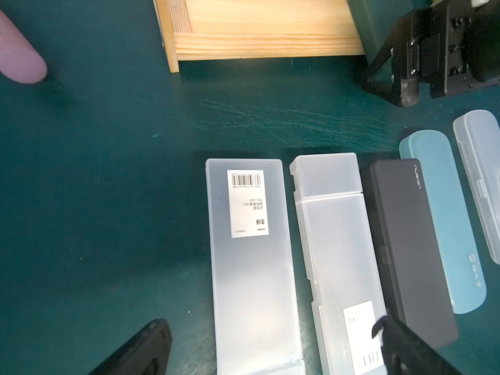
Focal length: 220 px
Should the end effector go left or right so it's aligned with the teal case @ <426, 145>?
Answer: Right.
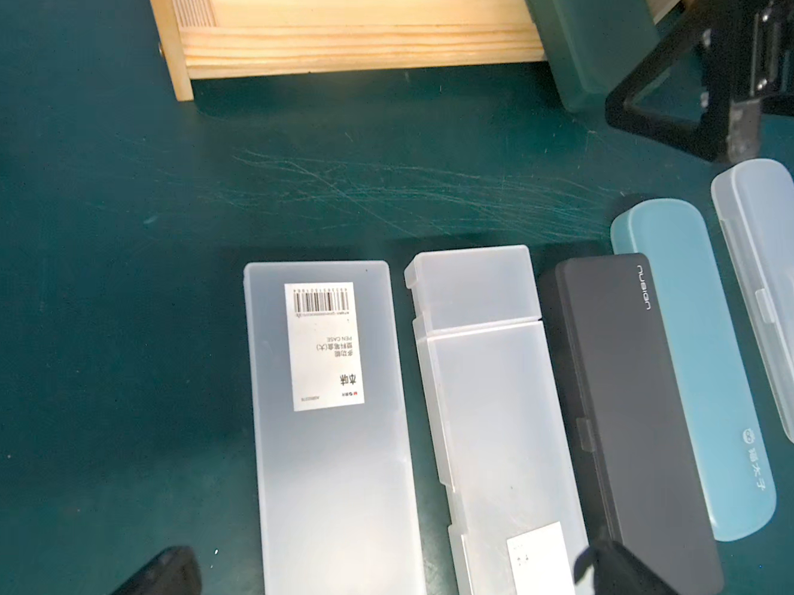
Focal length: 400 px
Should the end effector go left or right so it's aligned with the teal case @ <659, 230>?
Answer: Right.
